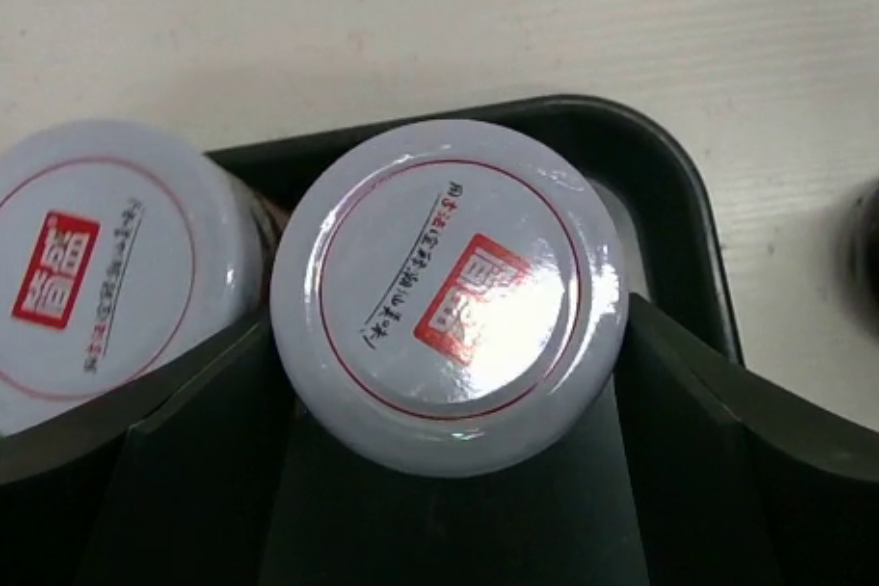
**the pale-lidded jar broader than 4 centimeters**
Yes

**How far into the scene is the pale-lidded jar, counting from the camera?**
Approx. 13 centimeters

